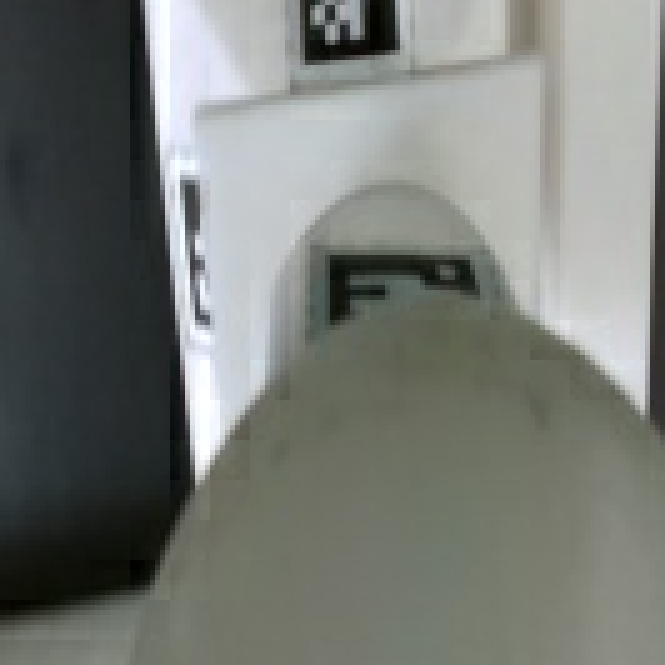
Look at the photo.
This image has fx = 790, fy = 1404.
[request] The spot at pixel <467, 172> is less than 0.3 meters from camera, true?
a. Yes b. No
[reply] a
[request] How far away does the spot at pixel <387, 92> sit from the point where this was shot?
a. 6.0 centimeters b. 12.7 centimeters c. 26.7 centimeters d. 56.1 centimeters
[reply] b
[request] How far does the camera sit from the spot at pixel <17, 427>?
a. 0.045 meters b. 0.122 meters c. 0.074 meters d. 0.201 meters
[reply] d
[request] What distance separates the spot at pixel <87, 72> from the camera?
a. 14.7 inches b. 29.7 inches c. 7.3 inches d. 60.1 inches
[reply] c
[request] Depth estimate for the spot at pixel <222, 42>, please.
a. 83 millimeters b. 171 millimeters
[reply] b
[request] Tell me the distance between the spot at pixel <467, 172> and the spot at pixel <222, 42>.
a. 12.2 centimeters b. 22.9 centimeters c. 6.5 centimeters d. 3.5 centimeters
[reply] c
